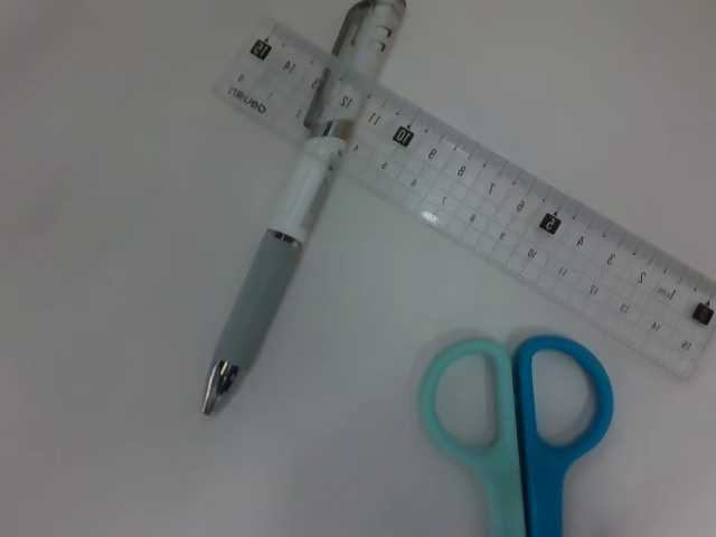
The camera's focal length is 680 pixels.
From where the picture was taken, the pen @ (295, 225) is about 19.8 centimeters away.
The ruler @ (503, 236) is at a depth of 19.9 centimeters.
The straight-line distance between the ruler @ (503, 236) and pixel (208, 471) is 10.8 centimeters.
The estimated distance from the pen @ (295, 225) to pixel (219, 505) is 8.1 centimeters.
